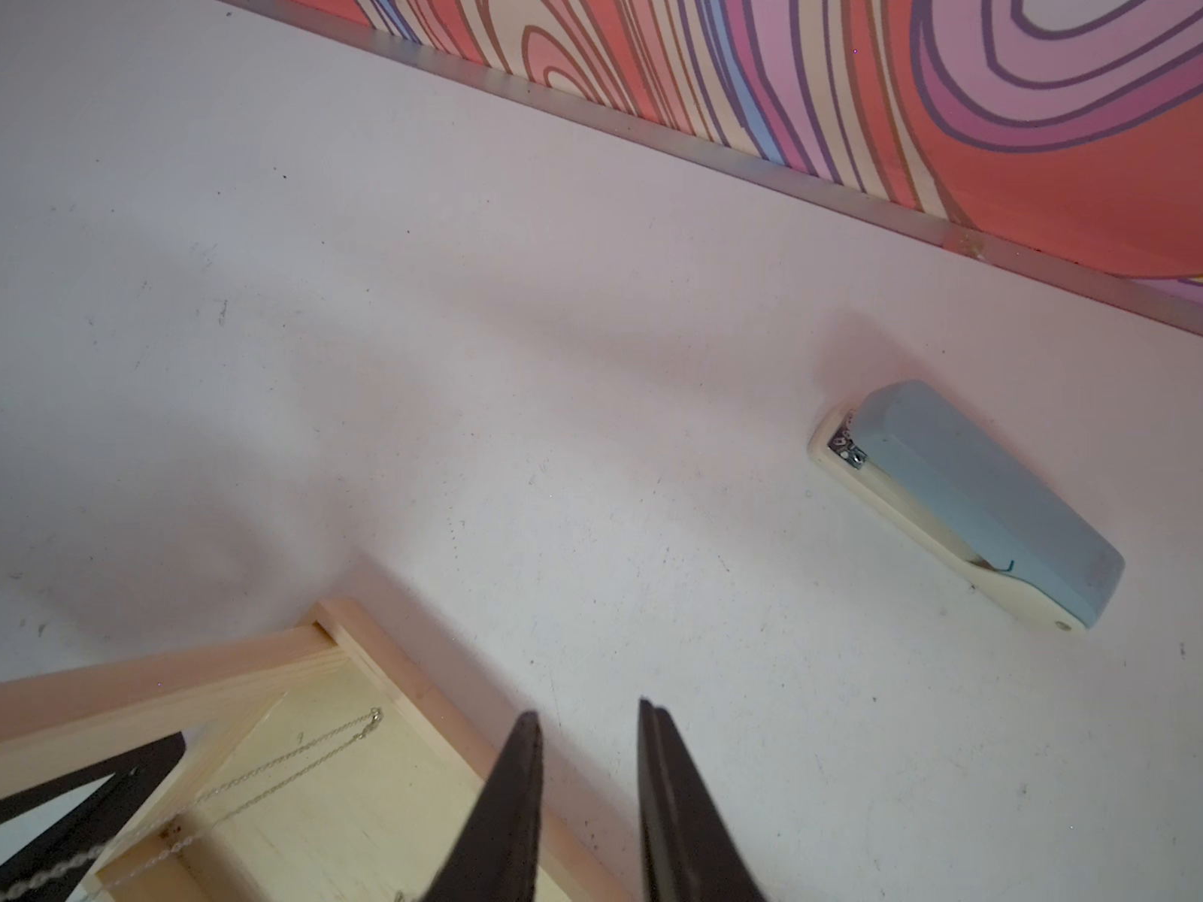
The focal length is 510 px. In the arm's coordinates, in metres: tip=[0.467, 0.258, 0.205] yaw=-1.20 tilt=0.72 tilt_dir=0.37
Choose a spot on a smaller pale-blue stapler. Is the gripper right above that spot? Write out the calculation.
Smaller pale-blue stapler: pixel (904, 449)
Where the gripper would land: (598, 643)
Offset right in the picture ≈ 0.145 m
Offset up in the picture ≈ 0.087 m
Picture right, in the arm's axes = (cos(yaw), sin(yaw)) = (cos(-1.20), sin(-1.20)) = (0.362, -0.932)
Picture up, in the arm's axes = (-sin(yaw), cos(yaw)) = (0.932, 0.362)
Move = offset right * picture right + offset up * picture up = 0.145 * (0.362, -0.932) + 0.087 * (0.932, 0.362) = (0.134, -0.104) m
New position = tip + move = (0.467, 0.258) + (0.134, -0.104) = (0.601, 0.154) m
Length of the move = sqrt(0.134^2 + (-0.104)^2) = 0.170 m
Lined up (within 0.02 m)? 0.170 >= 0.02, so no
